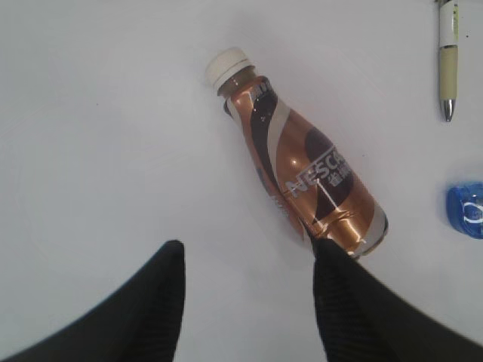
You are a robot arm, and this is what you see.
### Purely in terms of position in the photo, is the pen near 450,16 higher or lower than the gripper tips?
higher

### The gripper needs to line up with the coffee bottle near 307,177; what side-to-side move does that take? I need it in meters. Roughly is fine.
right: 0.04 m

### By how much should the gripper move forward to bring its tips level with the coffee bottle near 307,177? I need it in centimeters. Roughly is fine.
12 cm

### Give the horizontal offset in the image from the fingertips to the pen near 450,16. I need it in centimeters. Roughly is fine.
right: 15 cm

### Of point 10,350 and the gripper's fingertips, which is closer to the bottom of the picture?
point 10,350

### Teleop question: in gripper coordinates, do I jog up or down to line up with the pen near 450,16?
up

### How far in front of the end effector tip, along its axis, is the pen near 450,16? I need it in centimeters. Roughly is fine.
19 cm

